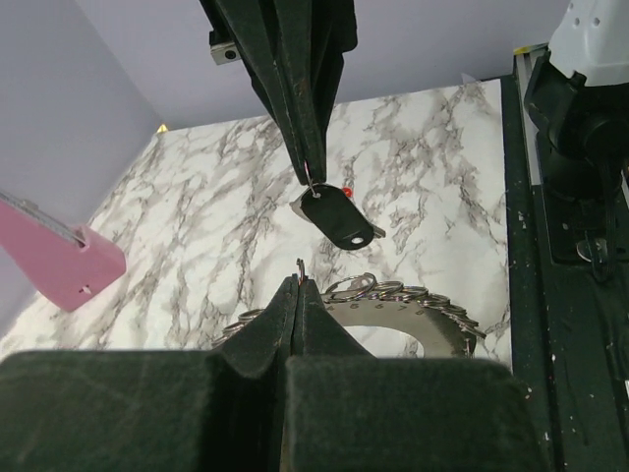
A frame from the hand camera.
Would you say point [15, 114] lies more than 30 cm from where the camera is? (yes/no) Yes
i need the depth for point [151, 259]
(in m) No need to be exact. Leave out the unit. 0.59
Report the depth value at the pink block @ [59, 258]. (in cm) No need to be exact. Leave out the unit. 53
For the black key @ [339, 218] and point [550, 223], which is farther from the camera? point [550, 223]
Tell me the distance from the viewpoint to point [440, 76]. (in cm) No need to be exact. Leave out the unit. 66
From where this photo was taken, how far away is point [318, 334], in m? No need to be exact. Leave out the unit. 0.09
